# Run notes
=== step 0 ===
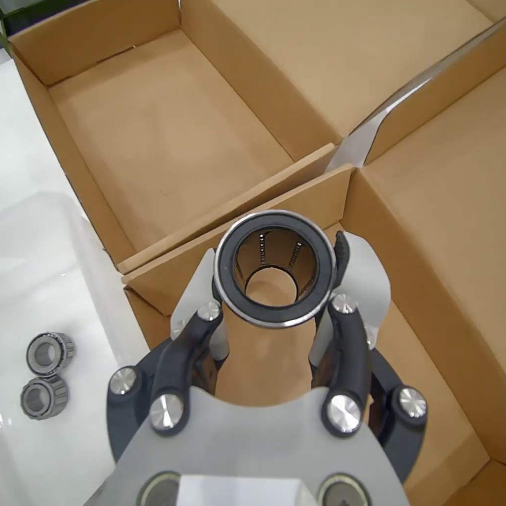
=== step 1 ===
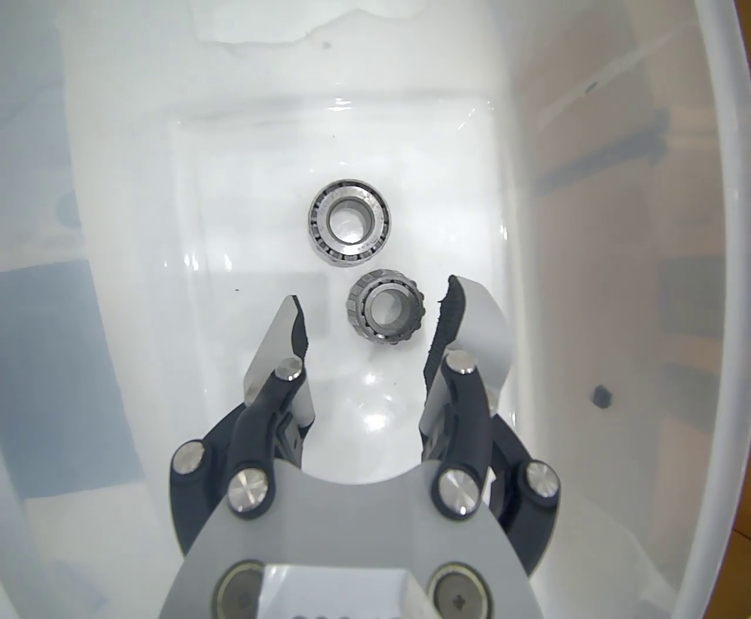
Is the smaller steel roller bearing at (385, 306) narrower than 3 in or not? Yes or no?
yes
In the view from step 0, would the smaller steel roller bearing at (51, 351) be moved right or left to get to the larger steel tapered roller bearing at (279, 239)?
right
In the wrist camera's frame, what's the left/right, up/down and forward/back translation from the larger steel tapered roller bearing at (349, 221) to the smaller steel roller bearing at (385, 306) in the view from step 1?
right 0.7 in, down 1.7 in, forward 0.4 in
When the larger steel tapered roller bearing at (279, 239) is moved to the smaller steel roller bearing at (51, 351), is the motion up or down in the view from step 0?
down
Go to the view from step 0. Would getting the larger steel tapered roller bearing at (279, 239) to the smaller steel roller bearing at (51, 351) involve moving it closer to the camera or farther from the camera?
farther
